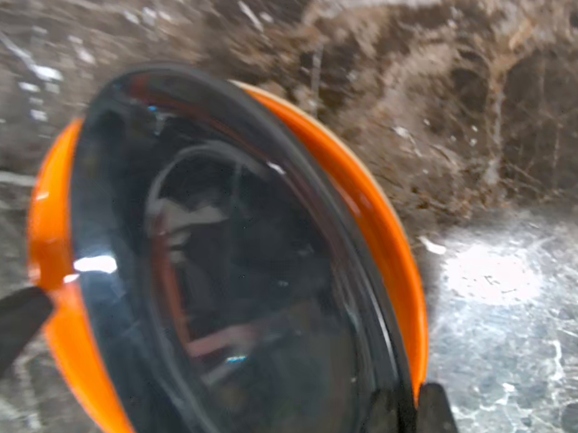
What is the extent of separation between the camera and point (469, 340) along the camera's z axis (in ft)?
0.492

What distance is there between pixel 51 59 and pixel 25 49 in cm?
1.1

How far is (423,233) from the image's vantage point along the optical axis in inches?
5.70

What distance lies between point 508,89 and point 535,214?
0.133ft

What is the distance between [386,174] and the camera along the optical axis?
0.144 meters

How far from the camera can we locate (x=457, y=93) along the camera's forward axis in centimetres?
12.5

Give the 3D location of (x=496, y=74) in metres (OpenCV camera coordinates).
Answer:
(0.065, -0.042, 0.118)

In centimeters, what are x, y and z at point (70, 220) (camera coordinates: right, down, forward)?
(-7.0, 0.0, 17.1)

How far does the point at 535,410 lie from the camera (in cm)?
14.7

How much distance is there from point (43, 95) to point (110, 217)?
6.4 centimetres

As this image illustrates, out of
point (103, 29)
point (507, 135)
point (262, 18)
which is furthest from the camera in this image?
point (103, 29)

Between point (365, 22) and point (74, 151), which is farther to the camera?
point (74, 151)

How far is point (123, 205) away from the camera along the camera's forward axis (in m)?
0.164

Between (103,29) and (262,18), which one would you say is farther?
(103,29)

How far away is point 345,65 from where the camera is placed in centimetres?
13.9

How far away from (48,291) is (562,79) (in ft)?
0.643

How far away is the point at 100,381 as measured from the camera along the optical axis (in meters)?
0.197

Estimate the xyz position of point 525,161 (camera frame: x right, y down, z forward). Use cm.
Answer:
(7.7, -1.6, 12.2)

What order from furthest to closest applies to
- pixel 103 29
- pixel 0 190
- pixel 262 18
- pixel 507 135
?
1. pixel 0 190
2. pixel 103 29
3. pixel 262 18
4. pixel 507 135

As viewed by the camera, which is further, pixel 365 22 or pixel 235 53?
pixel 235 53

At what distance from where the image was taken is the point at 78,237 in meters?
0.171

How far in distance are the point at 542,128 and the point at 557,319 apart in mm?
65

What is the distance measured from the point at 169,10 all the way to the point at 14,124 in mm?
87
